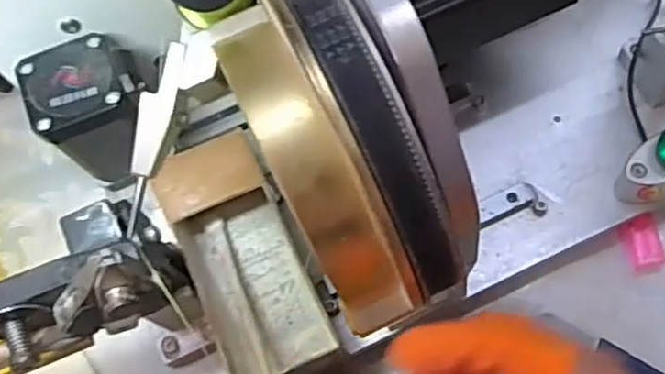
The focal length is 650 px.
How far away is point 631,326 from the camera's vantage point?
0.32 meters

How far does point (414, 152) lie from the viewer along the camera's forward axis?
180mm

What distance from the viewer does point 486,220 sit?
33.9 centimetres

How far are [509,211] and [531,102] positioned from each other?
73mm

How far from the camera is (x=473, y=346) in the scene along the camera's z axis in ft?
0.61

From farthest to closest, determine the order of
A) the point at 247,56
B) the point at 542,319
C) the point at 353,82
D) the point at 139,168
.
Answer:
the point at 542,319
the point at 139,168
the point at 247,56
the point at 353,82

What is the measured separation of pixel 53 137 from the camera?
312mm

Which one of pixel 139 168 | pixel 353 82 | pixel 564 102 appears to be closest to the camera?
pixel 353 82

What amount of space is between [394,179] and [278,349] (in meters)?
0.18

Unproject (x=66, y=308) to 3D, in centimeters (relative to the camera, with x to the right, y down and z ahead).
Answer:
(-9.3, 4.5, 25.1)

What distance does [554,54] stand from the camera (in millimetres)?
381

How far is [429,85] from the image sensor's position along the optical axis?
0.18 m

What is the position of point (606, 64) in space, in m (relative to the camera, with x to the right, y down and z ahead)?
(0.162, -0.072, 0.373)

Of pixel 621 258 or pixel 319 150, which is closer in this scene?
pixel 319 150

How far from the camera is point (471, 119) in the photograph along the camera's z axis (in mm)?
373

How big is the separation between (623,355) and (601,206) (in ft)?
0.27

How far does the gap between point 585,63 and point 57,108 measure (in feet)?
0.90

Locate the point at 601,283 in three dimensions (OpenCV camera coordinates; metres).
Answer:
(0.148, 0.052, 0.336)

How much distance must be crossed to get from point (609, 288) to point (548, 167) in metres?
0.07

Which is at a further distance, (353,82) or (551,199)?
(551,199)

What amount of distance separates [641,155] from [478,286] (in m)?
0.11

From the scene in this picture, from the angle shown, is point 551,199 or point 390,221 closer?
point 390,221

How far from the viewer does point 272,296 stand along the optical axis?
0.35 metres
